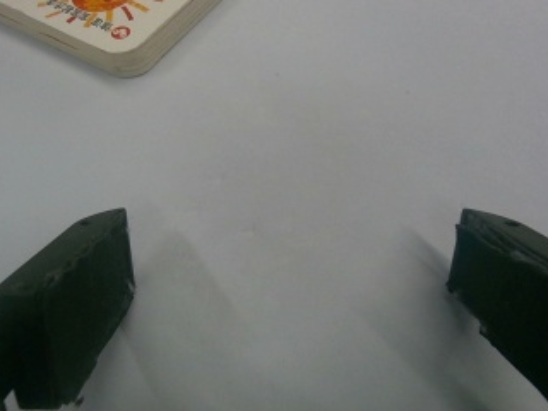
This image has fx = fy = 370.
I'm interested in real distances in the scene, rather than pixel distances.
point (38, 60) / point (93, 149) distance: 5.2cm.
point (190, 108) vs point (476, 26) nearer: Point (190, 108).
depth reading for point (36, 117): 12.3cm.
